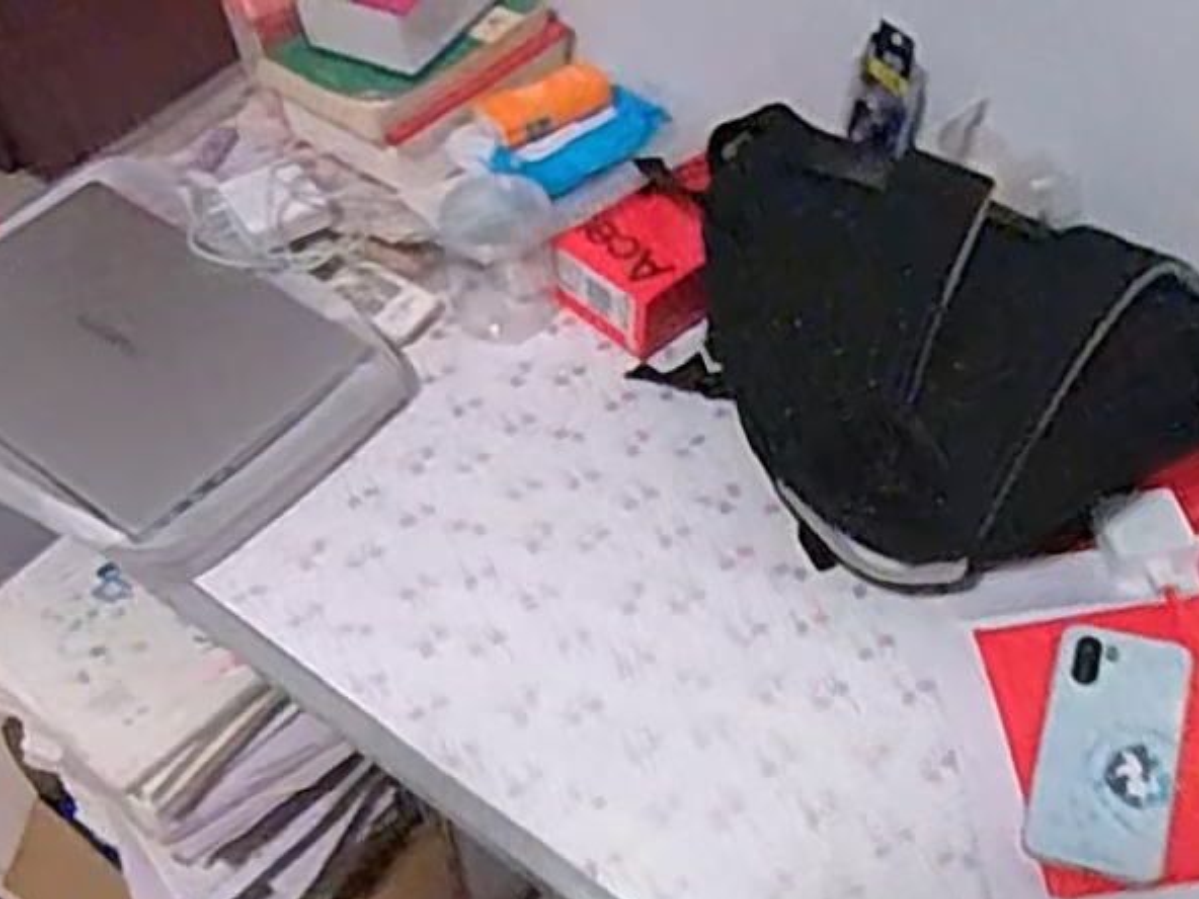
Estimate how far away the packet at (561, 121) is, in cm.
109.9
